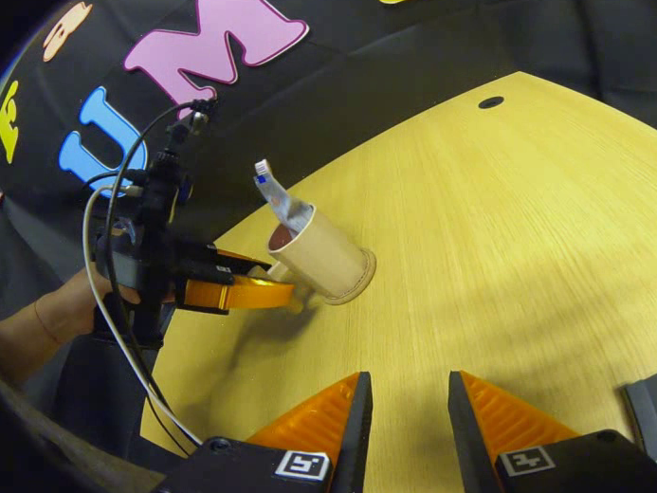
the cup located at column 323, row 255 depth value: 32.3 cm
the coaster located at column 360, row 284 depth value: 34.1 cm
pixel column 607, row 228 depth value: 16.9 cm
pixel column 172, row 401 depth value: 50.9 cm
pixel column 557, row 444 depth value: 5.4 cm
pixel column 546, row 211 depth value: 22.9 cm
